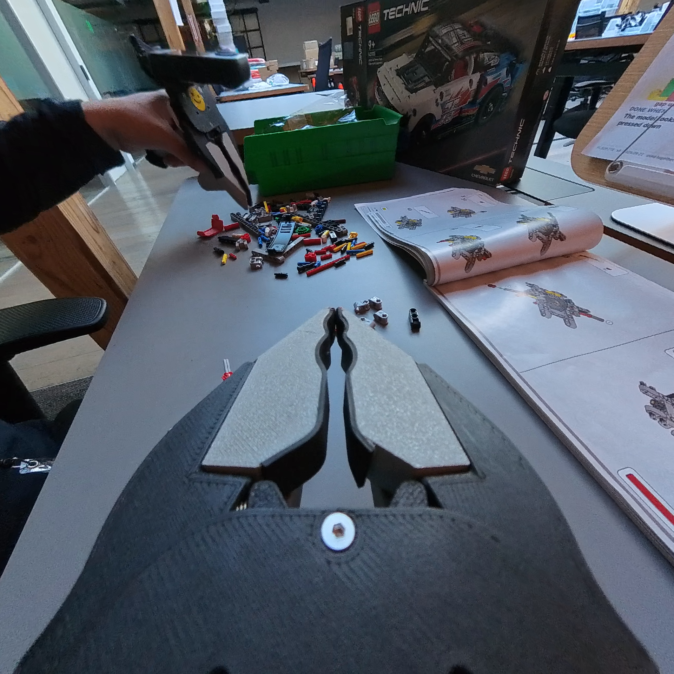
How distant is the open instruction booklet located at (x=510, y=255) from the chair armrest located at (x=47, y=321) (mm)?

~539 mm

Given the black connector located at (x=414, y=319) and the green bin located at (x=321, y=149), return the one farther from the camera.

the green bin

What's the distance to pixel (x=589, y=224) from the camera position (mm)?

~297 mm

Now find how far the set box located at (x=456, y=84) is from the green bin located at (x=321, y=149). In mm, please.

~248 mm

Could you estimate how far pixel (x=263, y=219) is from the camera (mm)?

~473 mm

The open instruction booklet located at (x=510, y=255) — depth (mm)?

~288 mm

